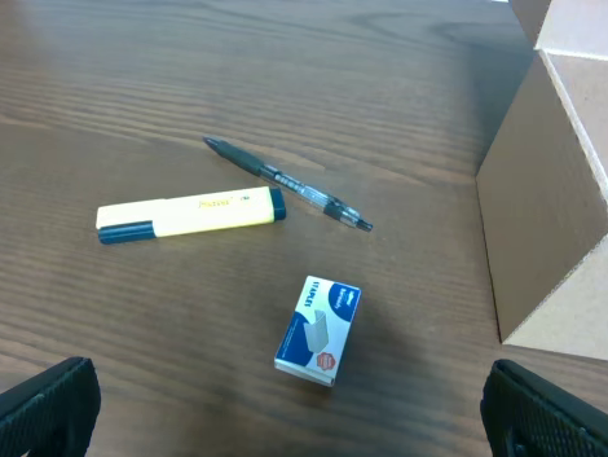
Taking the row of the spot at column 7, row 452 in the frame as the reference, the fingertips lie above it.
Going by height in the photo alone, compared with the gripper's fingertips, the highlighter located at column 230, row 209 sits higher.
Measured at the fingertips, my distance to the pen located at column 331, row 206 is 0.194 metres.
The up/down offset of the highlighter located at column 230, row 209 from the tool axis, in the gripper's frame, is 0.031 metres down.
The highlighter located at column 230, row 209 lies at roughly 0.266 metres from the camera.
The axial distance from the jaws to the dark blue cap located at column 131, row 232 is 0.160 metres.
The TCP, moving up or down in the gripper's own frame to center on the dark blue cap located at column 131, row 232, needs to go 0.040 metres down.
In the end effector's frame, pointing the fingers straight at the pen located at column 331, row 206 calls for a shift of 0.030 metres right and 0.035 metres down.
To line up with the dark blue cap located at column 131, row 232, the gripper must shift left.
